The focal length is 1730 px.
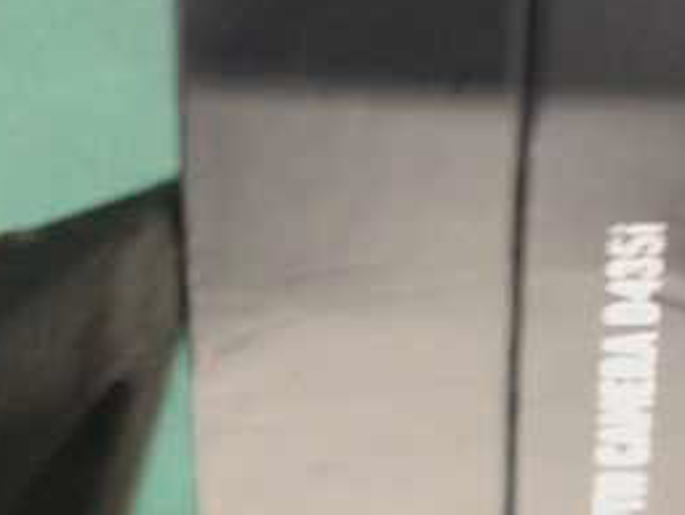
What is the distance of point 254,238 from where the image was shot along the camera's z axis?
14.5 centimetres

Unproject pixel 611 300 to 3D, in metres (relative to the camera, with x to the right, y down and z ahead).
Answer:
(0.023, 0.004, 0.146)

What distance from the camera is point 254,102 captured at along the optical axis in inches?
5.42

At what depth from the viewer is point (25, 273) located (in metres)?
0.123

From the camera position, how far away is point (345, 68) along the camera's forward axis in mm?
136

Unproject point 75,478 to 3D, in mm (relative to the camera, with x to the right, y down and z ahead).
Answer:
(-20, 17, 134)

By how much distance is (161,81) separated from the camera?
295mm

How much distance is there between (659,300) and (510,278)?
13 mm

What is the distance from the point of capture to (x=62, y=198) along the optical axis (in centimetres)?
30.9

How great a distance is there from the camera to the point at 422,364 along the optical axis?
0.494ft

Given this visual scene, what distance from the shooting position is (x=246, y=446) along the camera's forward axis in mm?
155

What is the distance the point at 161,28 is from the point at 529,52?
0.539 feet

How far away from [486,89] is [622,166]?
14mm

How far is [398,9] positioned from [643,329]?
0.036m

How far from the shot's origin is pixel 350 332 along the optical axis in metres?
0.149

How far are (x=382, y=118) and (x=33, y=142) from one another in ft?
0.578

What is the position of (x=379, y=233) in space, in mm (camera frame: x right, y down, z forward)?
(3, -2, 144)

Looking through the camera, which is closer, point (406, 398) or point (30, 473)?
point (30, 473)
